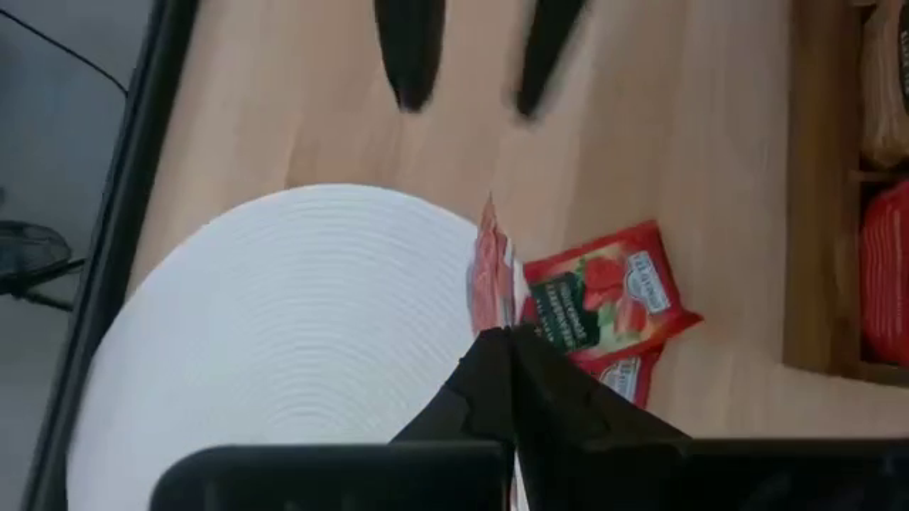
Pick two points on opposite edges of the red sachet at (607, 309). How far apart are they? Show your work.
Actual span ≈ 6.2 cm
Endpoints: (580, 247), (629, 357)
Apparent span = sqrt((629 - 580)^2 + (357 - 247)^2) = 120 px
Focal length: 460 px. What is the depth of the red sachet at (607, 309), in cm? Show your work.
Distance = focal length * actual span / apparent span = 460 * 6.2 / 120 = 23.8 cm
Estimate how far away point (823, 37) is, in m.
0.219
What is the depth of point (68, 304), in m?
1.485
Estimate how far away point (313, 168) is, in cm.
30.2
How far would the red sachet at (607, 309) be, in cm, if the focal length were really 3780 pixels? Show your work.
Distance = focal length * actual span / apparent span = 3780 * 6.2 / 120 = 195.3 cm
